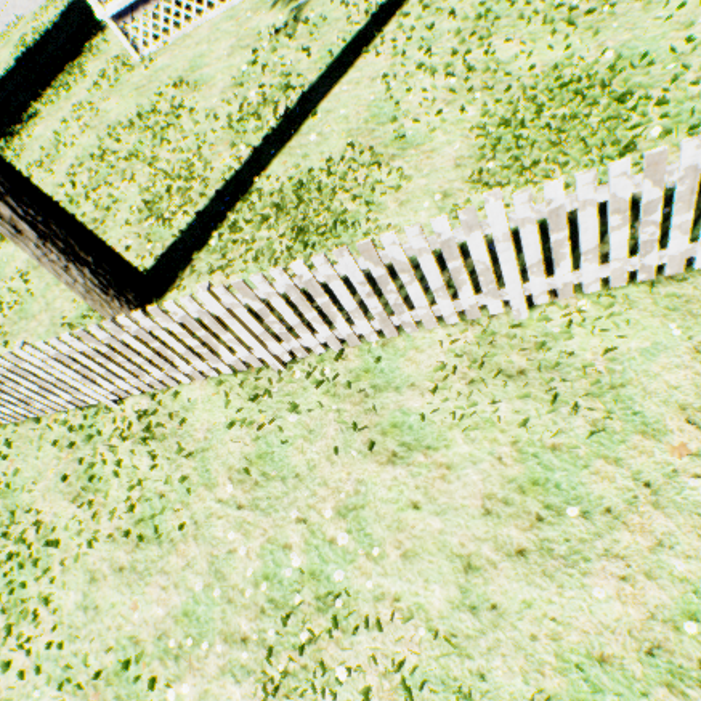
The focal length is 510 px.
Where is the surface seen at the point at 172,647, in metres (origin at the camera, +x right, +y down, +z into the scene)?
(-1.64, 2.73, 4.35)

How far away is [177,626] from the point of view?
4.45 metres

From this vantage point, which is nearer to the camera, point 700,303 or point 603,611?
point 603,611

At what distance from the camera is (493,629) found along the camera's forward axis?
345 centimetres

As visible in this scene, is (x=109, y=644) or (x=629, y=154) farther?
(x=629, y=154)

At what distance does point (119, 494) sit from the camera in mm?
5640

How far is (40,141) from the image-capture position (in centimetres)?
1286

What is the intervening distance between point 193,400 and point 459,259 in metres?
3.50

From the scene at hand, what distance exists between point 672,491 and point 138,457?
5253mm

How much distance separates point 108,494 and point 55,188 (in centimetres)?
804

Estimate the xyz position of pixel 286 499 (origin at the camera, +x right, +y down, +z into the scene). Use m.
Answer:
(-0.62, 1.44, 4.71)

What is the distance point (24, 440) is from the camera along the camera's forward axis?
22.8 feet

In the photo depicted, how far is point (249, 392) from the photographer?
5.65 m

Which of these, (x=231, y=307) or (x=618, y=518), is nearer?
(x=618, y=518)

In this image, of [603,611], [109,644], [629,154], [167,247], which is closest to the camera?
[603,611]

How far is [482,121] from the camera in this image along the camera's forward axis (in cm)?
641

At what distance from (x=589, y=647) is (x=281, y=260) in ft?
17.0

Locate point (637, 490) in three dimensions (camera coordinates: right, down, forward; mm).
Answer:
(2023, 1007, 3602)

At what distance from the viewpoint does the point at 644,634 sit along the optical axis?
10.2 ft

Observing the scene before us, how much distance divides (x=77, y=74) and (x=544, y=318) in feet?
47.8

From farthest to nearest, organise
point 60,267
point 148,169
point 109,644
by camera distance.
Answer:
point 148,169 > point 60,267 > point 109,644

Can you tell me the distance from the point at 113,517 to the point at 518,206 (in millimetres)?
5074

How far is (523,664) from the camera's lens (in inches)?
129
